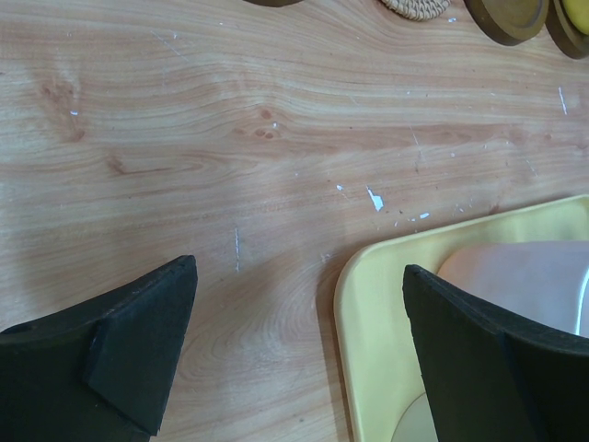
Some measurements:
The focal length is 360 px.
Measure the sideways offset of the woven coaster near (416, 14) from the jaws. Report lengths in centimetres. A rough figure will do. 7 centimetres to the right.
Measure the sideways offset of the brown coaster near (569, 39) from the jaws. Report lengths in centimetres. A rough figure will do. 24 centimetres to the right.
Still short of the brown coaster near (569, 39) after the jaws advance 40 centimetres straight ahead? No
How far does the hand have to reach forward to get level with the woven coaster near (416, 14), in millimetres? About 182 millimetres, forward only.
